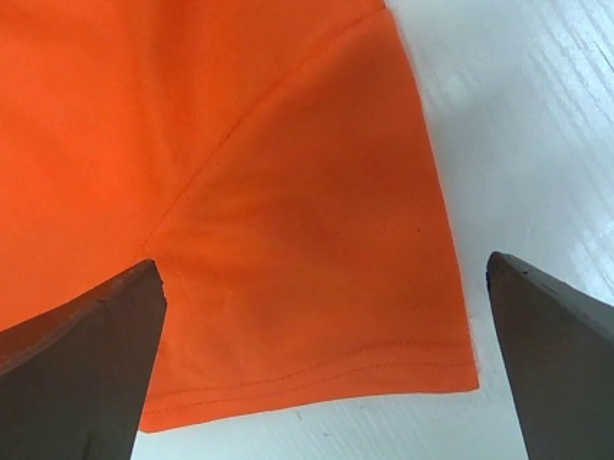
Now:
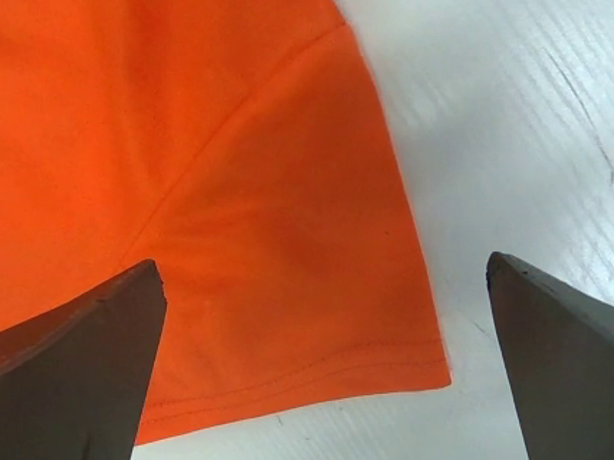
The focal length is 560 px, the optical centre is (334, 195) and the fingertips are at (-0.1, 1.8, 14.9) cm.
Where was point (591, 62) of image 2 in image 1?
out of view
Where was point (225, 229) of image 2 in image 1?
[249, 217]
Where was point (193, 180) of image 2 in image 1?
[219, 166]
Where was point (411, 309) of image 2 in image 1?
[440, 309]
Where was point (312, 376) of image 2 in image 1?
[334, 372]
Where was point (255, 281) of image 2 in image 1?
[278, 272]
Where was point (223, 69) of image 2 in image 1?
[254, 52]
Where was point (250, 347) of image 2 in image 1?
[272, 339]
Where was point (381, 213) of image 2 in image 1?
[413, 209]
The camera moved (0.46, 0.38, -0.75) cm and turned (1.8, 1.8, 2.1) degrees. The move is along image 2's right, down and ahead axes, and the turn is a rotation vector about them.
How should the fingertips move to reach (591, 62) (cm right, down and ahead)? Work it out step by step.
Match in image 1: out of view, so can't triangulate
Depth ≈ 18.3 cm
Right of the camera = (x - centre x) * depth / focal length = (591 - 334) * 18.3 / 560 = 8.4 cm
Down from the camera = (y - centre y) * depth / focal length = (62 - 195) * 18.3 / 560 = -4.3 cm
Offset = (right, down, depth) - fingertips = (8.4, -4.3, 18.3) - (-0.1, 1.8, 14.9) = (8.5, -6.1, 3.4) cm
Is that point where the fingertips would close? no
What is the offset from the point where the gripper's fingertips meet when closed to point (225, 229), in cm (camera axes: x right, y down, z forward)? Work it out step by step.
Match in image 1: (249, 217)
Lens distortion: small
Corrected for the turn = (249, 217) rotated by (-1.8, -1.8, -2.1) degrees = (232, 238)
Disparity in y = 238 - 229 = 9 px, too small to triangulate
Depth ≈ 21.5 cm
Right of the camera = (x - centre x) * depth / focal length = (225 - 334) * 21.5 / 560 = -4.2 cm
Down from the camera = (y - centre y) * depth / focal length = (229 - 195) * 21.5 / 560 = 1.3 cm
Offset = (right, down, depth) - fingertips = (-4.2, 1.3, 21.5) - (-0.1, 1.8, 14.9) = (-4.1, -0.5, 6.6) cm
Is that point where the fingertips would close? no
